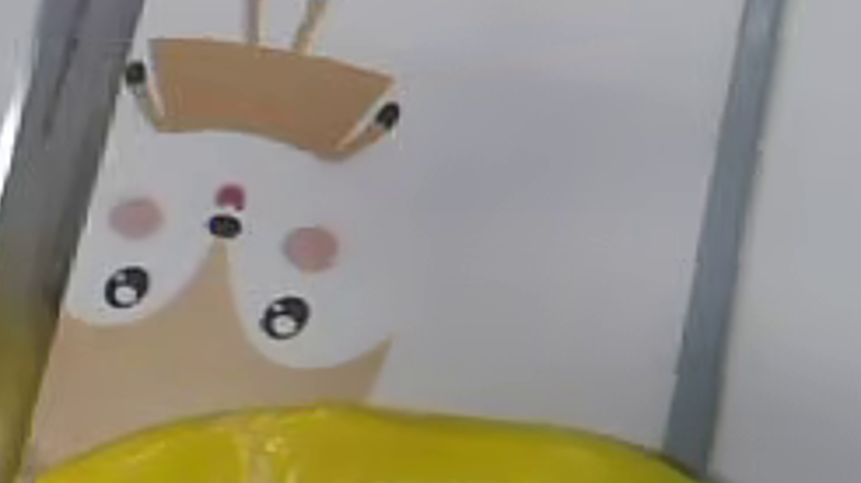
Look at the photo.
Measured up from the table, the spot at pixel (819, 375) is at zero centimetres.
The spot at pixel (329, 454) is three centimetres above the table.
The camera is thirty-eight centimetres above the table.
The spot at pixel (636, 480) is three centimetres above the table.
